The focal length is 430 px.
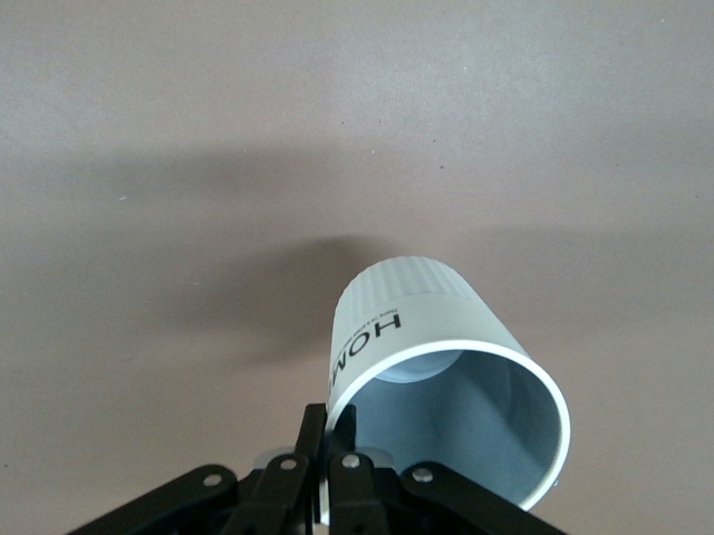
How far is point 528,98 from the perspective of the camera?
0.285m

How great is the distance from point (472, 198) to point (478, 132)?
0.149 ft

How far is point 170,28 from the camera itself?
26.9cm

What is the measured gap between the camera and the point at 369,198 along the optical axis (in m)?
0.305

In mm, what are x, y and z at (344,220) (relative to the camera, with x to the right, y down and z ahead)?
(-11, -35, 310)

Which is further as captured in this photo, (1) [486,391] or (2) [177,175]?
(2) [177,175]

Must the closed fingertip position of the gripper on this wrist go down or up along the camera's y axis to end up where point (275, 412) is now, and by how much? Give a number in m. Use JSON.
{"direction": "down", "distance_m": 0.061}

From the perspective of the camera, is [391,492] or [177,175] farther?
[177,175]

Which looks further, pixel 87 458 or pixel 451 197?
pixel 87 458

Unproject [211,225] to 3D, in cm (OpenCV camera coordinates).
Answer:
(-10.7, -3.1, 31.0)

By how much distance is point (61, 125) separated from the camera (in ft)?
0.939

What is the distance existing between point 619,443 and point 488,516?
0.362 metres

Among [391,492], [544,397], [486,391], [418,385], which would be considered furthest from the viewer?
[418,385]

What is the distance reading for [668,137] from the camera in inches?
11.60

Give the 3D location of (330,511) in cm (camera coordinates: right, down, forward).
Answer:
(-0.6, 5.2, 9.1)

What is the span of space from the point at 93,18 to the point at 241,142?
0.114 meters

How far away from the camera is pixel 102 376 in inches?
13.69

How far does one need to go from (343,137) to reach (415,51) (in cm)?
7.1

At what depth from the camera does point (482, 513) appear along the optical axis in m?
0.094

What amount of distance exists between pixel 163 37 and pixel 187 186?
0.094 meters

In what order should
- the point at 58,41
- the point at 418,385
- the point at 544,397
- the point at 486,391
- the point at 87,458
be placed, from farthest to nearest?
the point at 87,458, the point at 58,41, the point at 418,385, the point at 486,391, the point at 544,397

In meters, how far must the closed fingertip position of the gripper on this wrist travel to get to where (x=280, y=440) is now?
0.232

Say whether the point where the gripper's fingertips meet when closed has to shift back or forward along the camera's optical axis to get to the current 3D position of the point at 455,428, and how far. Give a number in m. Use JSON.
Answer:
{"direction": "forward", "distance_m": 0.021}

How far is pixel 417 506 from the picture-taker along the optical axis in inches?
4.08

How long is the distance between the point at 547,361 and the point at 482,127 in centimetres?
19.4

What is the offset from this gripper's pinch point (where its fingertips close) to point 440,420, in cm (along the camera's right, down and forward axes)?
(4.7, 0.9, 3.0)

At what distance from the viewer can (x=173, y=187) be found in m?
0.301
